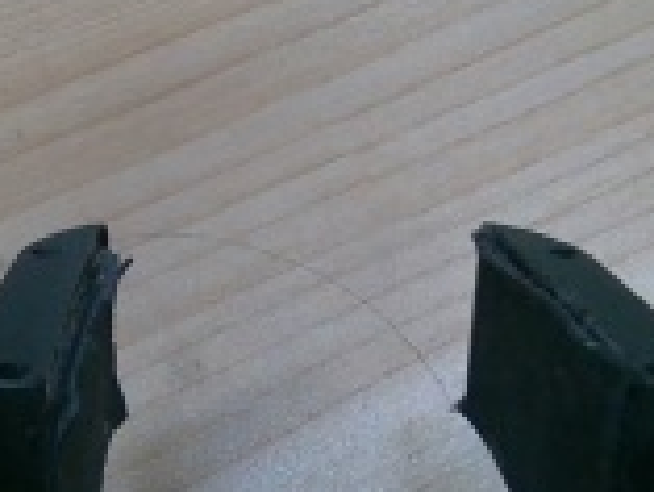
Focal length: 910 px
The surface at (x=256, y=398) is it farther from camera than the surface at (x=639, y=381)?
yes
How far away does the surface at (x=518, y=102) sit from the point where this was shot in mm?
161
Seen from the camera, which is farther off, the surface at (x=347, y=106) or the surface at (x=277, y=343)?
surface at (x=347, y=106)
Find the distance between the surface at (x=606, y=223) and the camera. Give it in mm.
149
How much distance separates the camera from the surface at (x=393, y=189) in mm?
151
